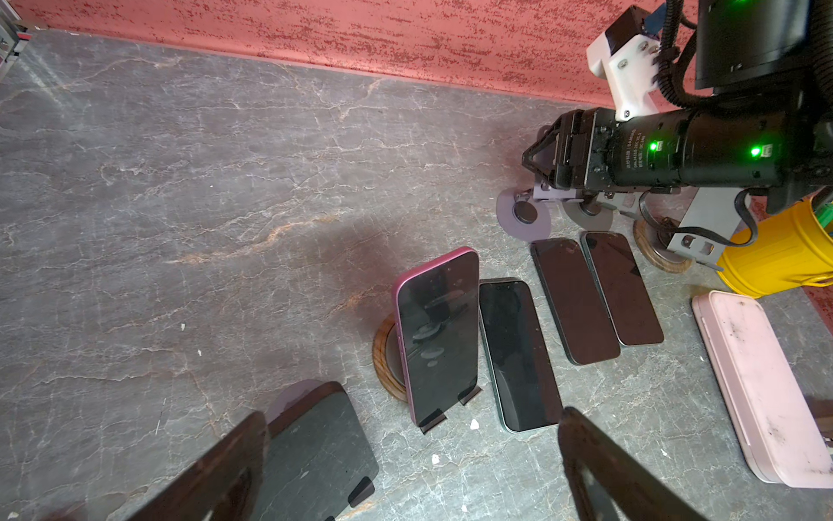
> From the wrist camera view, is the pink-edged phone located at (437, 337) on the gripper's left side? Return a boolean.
false
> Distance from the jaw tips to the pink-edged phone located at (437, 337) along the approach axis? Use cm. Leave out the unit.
11.1
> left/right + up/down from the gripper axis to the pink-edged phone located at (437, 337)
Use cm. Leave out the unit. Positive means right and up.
[2.0, -6.1]
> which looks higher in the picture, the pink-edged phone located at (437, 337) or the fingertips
the pink-edged phone located at (437, 337)
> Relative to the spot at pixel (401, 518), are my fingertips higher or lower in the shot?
higher
